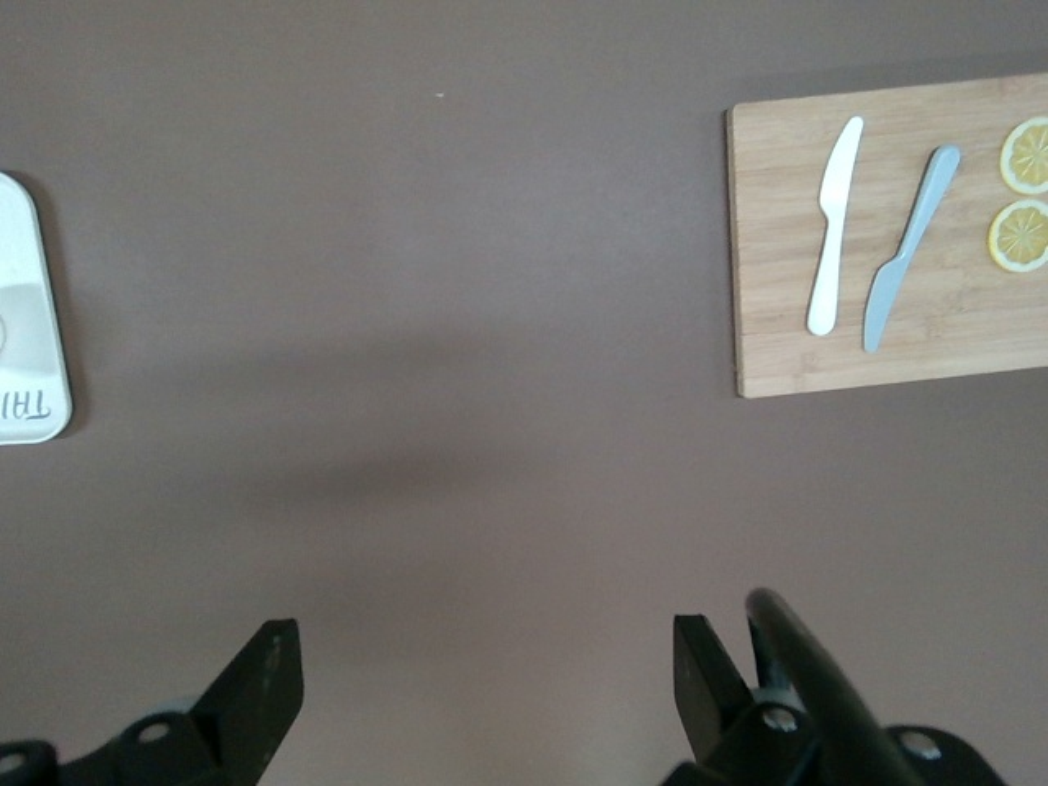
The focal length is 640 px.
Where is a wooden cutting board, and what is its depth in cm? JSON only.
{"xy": [966, 318], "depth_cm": 53.8}
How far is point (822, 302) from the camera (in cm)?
52.5
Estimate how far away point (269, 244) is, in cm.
51.5
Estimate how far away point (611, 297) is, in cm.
53.4
